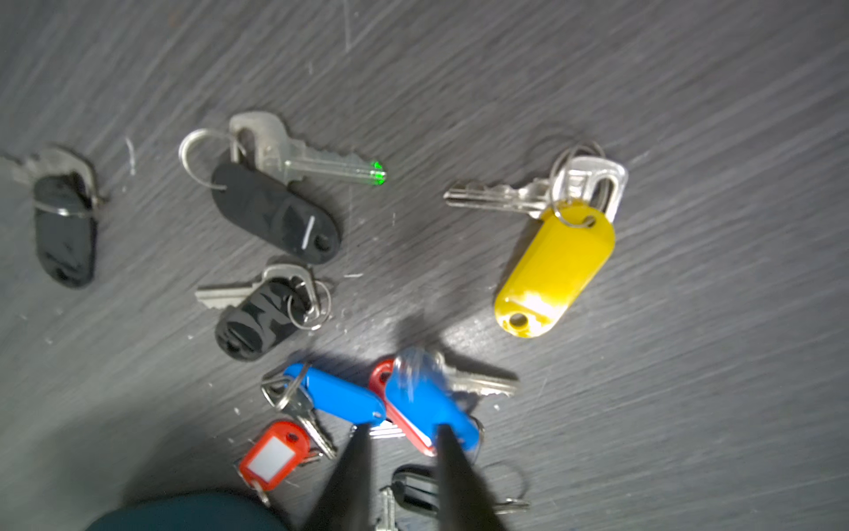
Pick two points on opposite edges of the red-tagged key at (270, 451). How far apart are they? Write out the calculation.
Actual size ≈ 2.4 cm
Edge pixels: (258, 439), (290, 472)
Apparent size = √((290 − 258)² + (472 − 439)²) = 46 px
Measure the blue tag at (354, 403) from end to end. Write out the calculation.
Actual size ≈ 4.0 cm
Edge pixels: (301, 382), (385, 416)
Apparent size = √((385 − 301)² + (416 − 382)²) = 91 px
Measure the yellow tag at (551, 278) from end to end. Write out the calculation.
Actual size ≈ 4.8 cm
Edge pixels: (519, 336), (591, 208)
Apparent size = √((591 − 519)² + (336 − 208)²) = 147 px
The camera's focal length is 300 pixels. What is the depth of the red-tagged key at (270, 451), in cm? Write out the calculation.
Depth = focal length × actual size ÷ apparent size = 300 × 2.4 ÷ 46 = 15.7 cm
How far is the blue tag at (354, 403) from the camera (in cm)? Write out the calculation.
Depth = focal length × actual size ÷ apparent size = 300 × 4.0 ÷ 91 = 13.2 cm
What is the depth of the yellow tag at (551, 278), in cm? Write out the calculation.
Depth = focal length × actual size ÷ apparent size = 300 × 4.8 ÷ 147 = 9.8 cm
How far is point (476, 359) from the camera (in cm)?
12.4
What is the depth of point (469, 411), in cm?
13.3
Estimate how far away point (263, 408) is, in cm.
14.9
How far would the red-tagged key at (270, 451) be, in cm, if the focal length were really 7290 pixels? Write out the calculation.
Depth = focal length × actual size ÷ apparent size = 7290 × 2.4 ÷ 46 = 380.3 cm
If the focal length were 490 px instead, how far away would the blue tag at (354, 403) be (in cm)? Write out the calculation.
Depth = focal length × actual size ÷ apparent size = 490 × 4.0 ÷ 91 = 21.5 cm
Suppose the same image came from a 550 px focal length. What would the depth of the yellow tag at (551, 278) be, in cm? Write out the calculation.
Depth = focal length × actual size ÷ apparent size = 550 × 4.8 ÷ 147 = 18.0 cm
